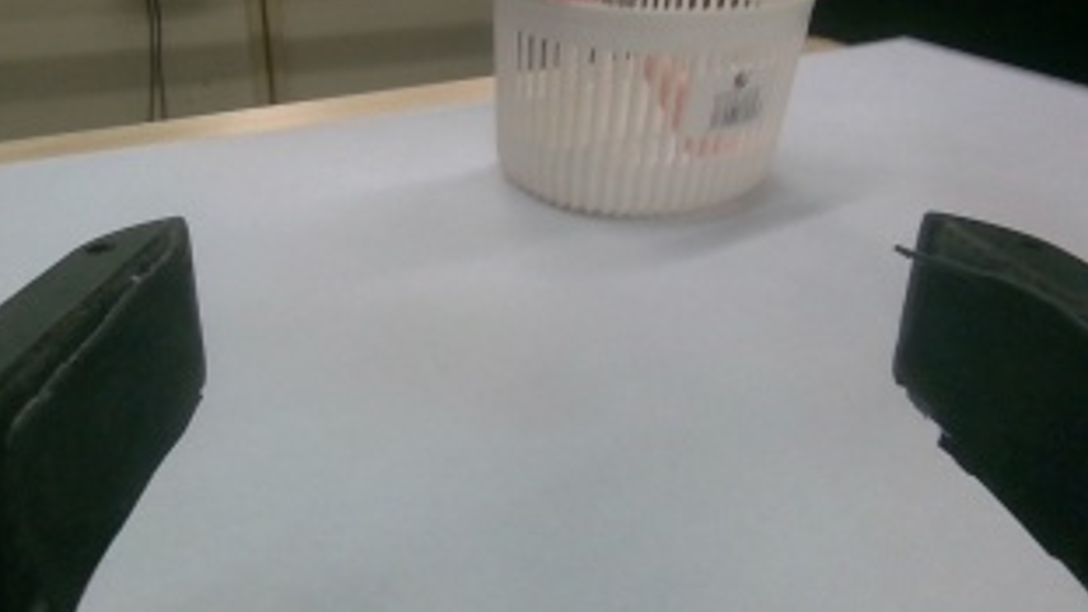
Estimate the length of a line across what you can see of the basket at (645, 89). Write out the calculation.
Real size: about 14.2 cm
Edges: (495, 2), (789, 82)
Size in the image = sqrt((789 - 495)^2 + (82 - 2)^2) = 305 px
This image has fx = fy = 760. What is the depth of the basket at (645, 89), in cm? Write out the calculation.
Distance = focal length * real size / size in the image = 760 * 14.2 / 305 = 35.4 cm
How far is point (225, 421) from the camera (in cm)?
23.8
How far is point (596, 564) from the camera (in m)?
0.196
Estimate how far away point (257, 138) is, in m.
0.437
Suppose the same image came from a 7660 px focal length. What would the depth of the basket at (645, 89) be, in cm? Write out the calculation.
Distance = focal length * real size / size in the image = 7660 * 14.2 / 305 = 356.6 cm
